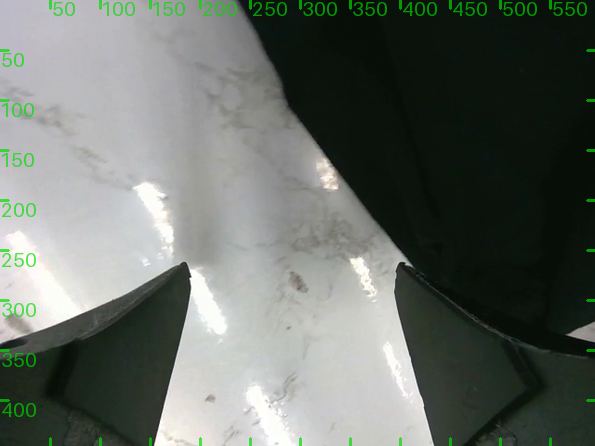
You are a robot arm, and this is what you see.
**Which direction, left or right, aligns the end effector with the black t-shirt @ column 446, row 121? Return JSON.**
{"result": "right"}

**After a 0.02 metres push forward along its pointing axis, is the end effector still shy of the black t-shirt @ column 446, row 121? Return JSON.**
{"result": true}

